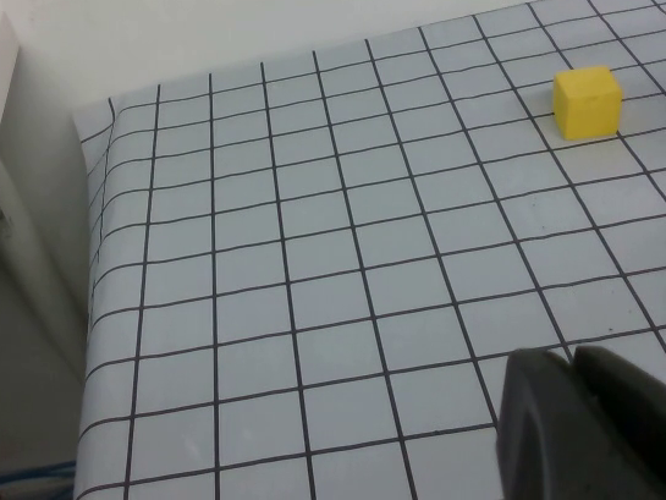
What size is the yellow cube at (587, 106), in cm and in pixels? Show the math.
True size ≈ 5.1 cm
Endpoints: (587, 67), (587, 138)
Size in pixels = 138 - 67 = 71 px
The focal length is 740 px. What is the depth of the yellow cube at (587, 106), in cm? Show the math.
Depth = focal length * true size / size in pixels = 740 * 5.1 / 71 = 53.2 cm
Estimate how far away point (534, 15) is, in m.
0.685
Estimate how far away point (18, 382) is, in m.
0.907
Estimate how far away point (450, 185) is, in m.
0.533
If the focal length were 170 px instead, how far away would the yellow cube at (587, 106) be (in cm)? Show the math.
Depth = focal length * true size / size in pixels = 170 * 5.1 / 71 = 12.2 cm
